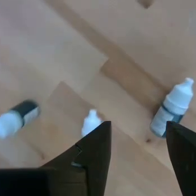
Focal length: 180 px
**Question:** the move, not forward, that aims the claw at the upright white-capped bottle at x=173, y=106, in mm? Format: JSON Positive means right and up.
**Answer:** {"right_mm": 25, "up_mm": 4}

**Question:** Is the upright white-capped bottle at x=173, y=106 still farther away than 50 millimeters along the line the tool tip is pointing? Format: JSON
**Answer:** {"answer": false}

